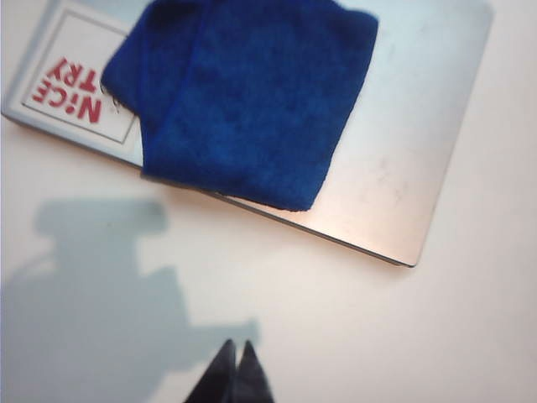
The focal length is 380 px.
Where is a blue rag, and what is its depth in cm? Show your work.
Position in the image: (241, 88)
Endpoints: (113, 57), (348, 114)
Span in the image = √((348 − 113)² + (114 − 57)²) = 242 px
Real span ≈ 16.6 cm
Distance = focal length × real span ÷ span in the image = 380 × 16.6 ÷ 242 = 26.1 cm
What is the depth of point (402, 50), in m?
0.301
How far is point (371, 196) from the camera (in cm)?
28.7
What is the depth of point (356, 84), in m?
0.277
